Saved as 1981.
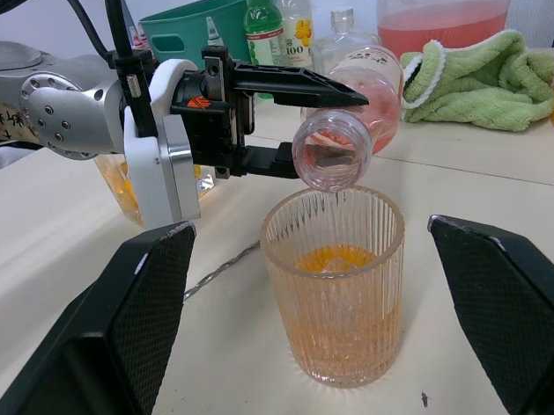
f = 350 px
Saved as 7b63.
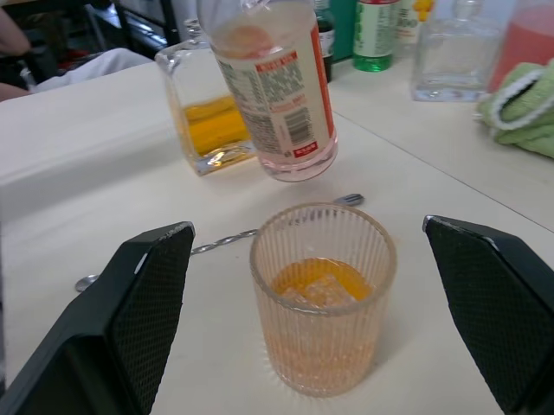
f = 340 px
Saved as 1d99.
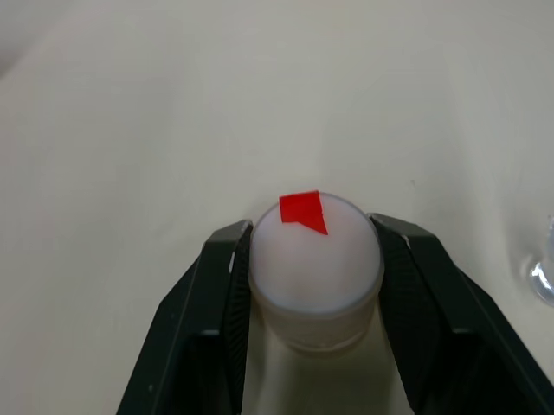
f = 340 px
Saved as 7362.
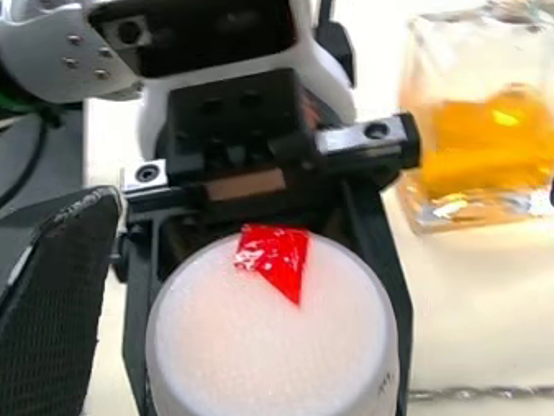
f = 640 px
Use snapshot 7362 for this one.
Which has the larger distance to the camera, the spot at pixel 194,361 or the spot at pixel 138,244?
the spot at pixel 138,244
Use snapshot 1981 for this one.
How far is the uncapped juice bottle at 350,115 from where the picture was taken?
about 176 millimeters
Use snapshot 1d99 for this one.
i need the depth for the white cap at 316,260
about 80 millimeters
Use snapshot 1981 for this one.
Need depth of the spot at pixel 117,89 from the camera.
about 194 millimeters
